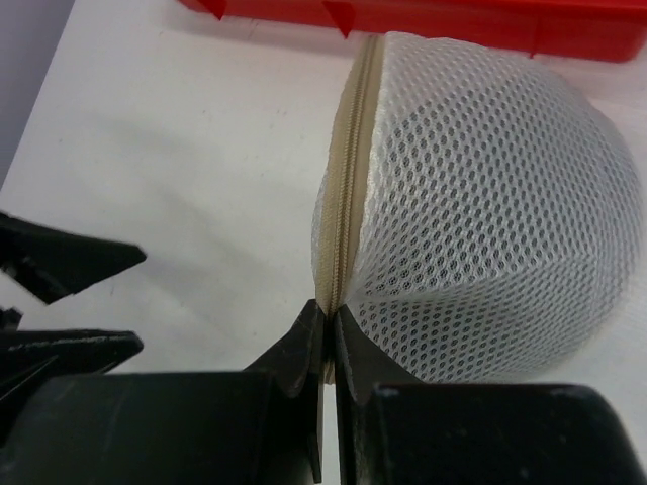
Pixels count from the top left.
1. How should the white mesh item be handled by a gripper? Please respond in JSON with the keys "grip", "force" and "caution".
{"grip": "pinch a folded edge of the fabric", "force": "gentle but firm", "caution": "avoid snagging or tearing the mesh"}
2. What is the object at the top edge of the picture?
It is a red object that appears to be made of plastic, only partly in view.
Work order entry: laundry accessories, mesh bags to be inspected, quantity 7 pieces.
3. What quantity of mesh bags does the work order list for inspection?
7 pieces
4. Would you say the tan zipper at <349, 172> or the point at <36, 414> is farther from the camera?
The tan zipper at <349, 172>.
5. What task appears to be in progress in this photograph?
A gripper appears to be grasping a soft item by its edge in order to manipulate it.
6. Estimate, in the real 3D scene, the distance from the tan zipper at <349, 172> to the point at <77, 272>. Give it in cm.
23.1 cm.
